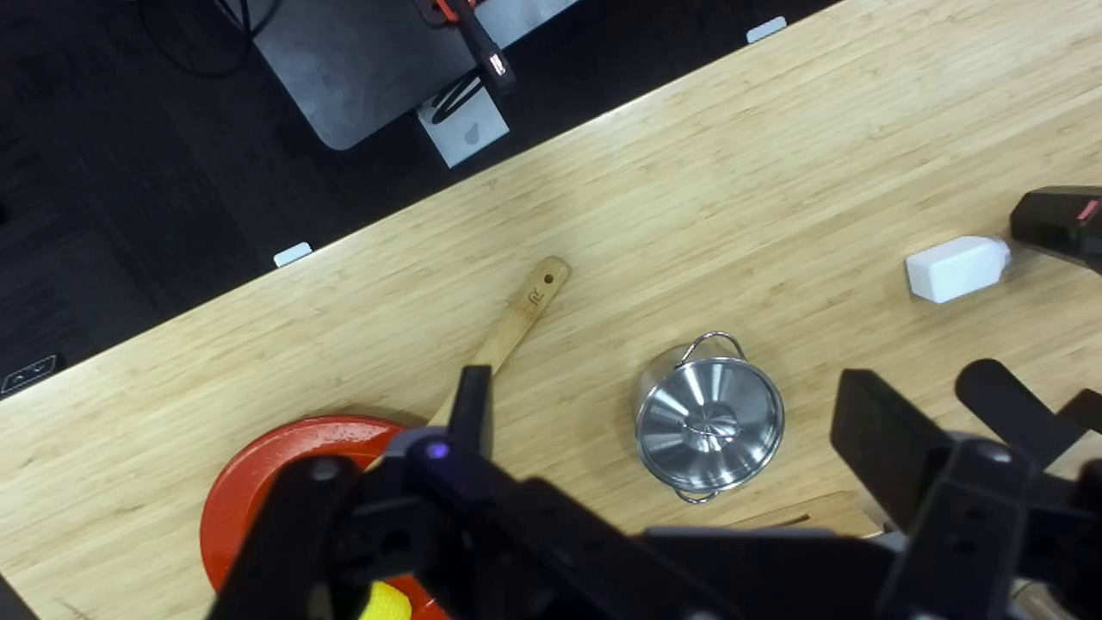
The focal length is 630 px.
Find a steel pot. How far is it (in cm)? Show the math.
Pixel: (709, 407)
Endpoints: (644, 465), (761, 372)
Apparent size = sqrt((761 - 644)**2 + (465 - 372)**2) = 149 px
Physical size ~ 12.0 cm
Distance from the camera = focal length * physical size / apparent size = 630 * 12.0 / 149 = 50.7 cm
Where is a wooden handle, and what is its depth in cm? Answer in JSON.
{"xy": [545, 281], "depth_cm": 51.7}
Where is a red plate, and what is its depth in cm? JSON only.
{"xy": [349, 436], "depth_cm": 53.1}
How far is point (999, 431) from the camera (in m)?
0.595
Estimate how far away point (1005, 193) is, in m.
0.528
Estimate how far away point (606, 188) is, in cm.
50.4
